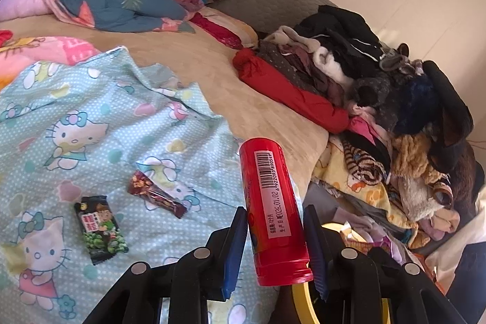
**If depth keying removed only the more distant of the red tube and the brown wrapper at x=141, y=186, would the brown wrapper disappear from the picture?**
yes

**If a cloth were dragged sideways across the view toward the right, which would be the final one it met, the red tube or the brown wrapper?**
the red tube

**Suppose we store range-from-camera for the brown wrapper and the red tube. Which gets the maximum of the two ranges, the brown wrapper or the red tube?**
the brown wrapper

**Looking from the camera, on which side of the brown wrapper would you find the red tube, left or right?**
right

